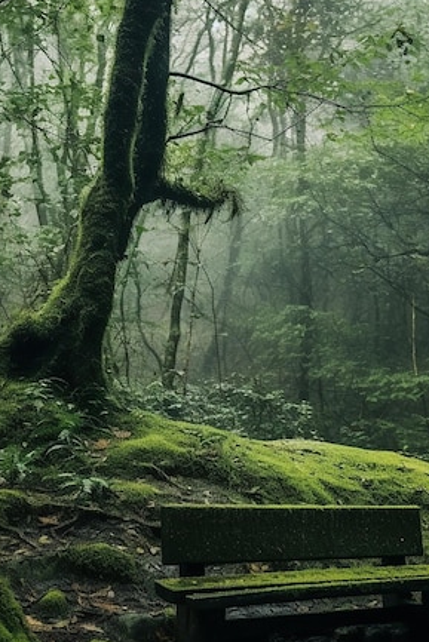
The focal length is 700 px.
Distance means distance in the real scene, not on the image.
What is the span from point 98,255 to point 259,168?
12317 millimetres

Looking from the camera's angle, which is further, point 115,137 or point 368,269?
point 368,269

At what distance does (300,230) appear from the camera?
23205 mm

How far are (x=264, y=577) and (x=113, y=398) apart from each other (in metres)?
3.74

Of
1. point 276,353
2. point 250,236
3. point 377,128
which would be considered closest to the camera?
point 377,128

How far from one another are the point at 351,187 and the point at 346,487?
13.9 meters

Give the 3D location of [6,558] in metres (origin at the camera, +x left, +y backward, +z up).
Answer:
(1.45, -4.83, -1.66)

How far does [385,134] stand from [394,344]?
1220 cm

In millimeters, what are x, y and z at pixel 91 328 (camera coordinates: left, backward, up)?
(1352, -7713, -85)

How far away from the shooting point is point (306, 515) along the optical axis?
191 inches

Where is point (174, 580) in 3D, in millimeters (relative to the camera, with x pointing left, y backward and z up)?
(246, -4209, -1595)

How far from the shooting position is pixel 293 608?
536 cm

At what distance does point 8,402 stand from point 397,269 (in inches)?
604

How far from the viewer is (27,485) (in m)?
6.02

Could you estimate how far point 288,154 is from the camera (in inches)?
940

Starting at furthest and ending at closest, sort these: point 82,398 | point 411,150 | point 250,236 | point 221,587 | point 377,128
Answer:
point 250,236, point 411,150, point 377,128, point 82,398, point 221,587

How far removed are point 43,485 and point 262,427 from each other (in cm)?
769

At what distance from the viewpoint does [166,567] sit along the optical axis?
211 inches

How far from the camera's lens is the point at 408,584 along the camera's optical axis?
451 cm

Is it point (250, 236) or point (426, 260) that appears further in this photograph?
point (250, 236)

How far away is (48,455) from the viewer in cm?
648

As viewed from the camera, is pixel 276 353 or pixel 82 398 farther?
pixel 276 353

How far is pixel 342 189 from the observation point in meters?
20.7
